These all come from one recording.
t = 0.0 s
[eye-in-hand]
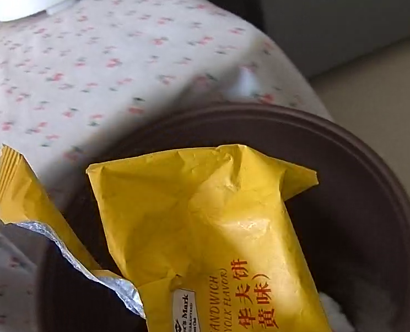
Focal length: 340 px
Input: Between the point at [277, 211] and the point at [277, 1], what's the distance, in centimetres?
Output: 48.9 centimeters
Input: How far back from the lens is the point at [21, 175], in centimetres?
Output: 12.3 centimeters
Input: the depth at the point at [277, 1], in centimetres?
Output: 51.7 centimeters
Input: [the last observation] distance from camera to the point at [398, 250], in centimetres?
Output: 21.2 centimeters
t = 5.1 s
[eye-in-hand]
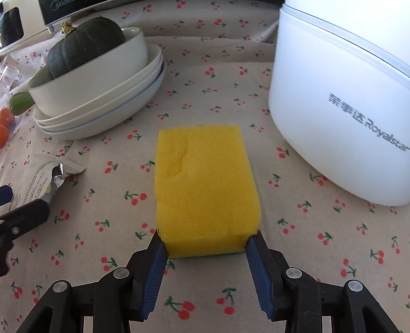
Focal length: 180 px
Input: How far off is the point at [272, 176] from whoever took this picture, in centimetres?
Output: 16.3 centimeters
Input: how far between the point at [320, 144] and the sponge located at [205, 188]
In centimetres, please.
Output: 8.6 centimeters
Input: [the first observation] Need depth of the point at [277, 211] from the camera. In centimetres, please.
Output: 11.0 centimeters
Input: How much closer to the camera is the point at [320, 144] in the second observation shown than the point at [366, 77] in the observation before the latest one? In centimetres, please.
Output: 52.5 centimeters
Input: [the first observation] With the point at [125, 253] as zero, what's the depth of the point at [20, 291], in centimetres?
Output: 20.5 centimeters
